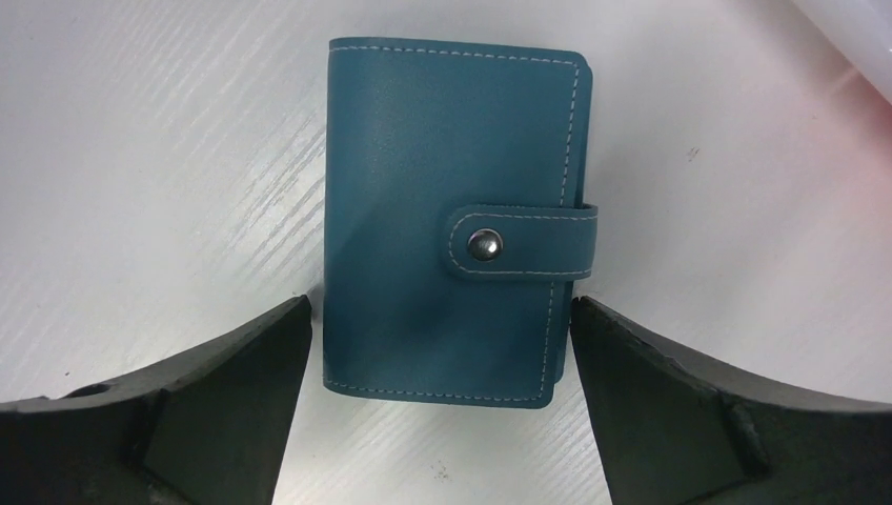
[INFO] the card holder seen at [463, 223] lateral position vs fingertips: Right by 7 millimeters.
